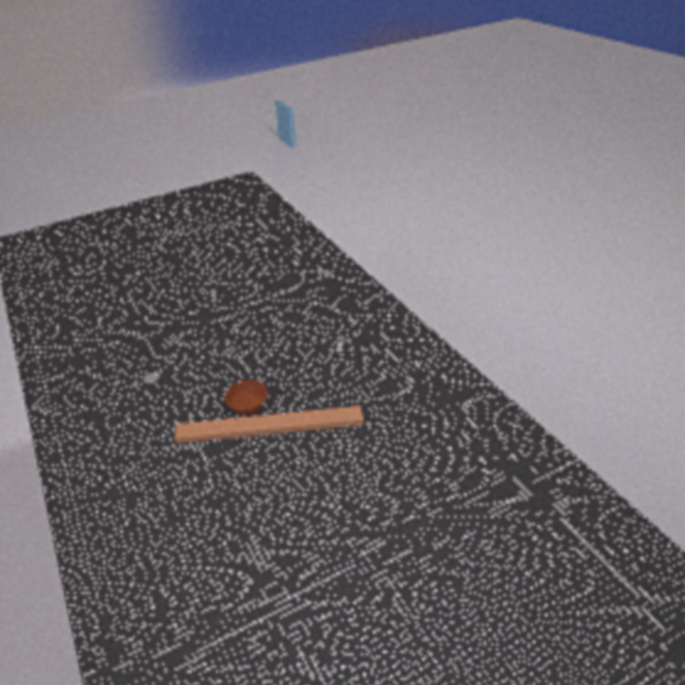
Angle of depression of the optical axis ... 39°
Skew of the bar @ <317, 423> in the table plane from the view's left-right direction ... 7°
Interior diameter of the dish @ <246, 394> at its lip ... 6.3 centimeters
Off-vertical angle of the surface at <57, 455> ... 90°
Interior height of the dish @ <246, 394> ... 1.6 centimeters
